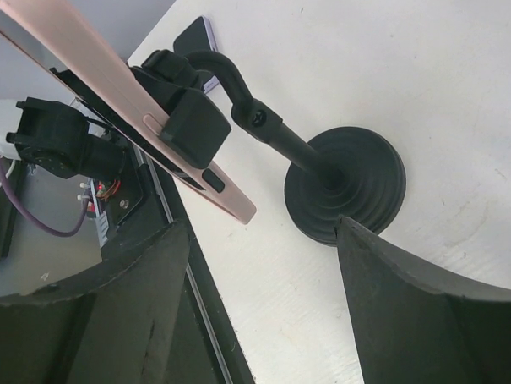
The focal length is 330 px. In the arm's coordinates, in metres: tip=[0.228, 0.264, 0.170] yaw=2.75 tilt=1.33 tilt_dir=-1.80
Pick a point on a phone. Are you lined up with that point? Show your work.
Phone: at (198, 37)
Going straight down, the gripper lands at: (370, 270)
Error right in the image ≈ -0.214 m
Error up in the image ≈ 0.363 m
Image right, in the arm's axes = (cos(yaw), sin(yaw)) = (cos(2.75), sin(2.75)) = (-0.924, 0.382)
Image up, in the arm's axes = (-sin(yaw), cos(yaw)) = (-0.382, -0.924)
Move = error right * image right + error up * image up = -0.214 * (-0.924, 0.382) + 0.363 * (-0.382, -0.924) = (0.059, -0.417) m
New position = tip + move = (0.228, 0.264) + (0.059, -0.417) = (0.287, -0.153) m
Length of the move = sqrt(0.059^2 + (-0.417)^2) = 0.421 m
Lined up (within 0.02 m)? 0.421 >= 0.02, so no
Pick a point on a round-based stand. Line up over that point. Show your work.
Round-based stand: at (370, 194)
Going straight down, the gripper lands at: (370, 270)
Error right in the image ≈ 0.011 m
Error up in the image ≈ 0.061 m
Image right, in the arm's axes = (cos(yaw), sin(yaw)) = (cos(2.75), sin(2.75)) = (-0.924, 0.382)
Image up, in the arm's axes = (-sin(yaw), cos(yaw)) = (-0.382, -0.924)
Move = error right * image right + error up * image up = 0.011 * (-0.924, 0.382) + 0.061 * (-0.382, -0.924) = (-0.033, -0.052) m
New position = tip + move = (0.228, 0.264) + (-0.033, -0.052) = (0.195, 0.212) m
Length of the move = sqrt((-0.033)^2 + (-0.052)^2) = 0.062 m
Lined up before the move (within 0.02 m)? 0.062 >= 0.02, so no
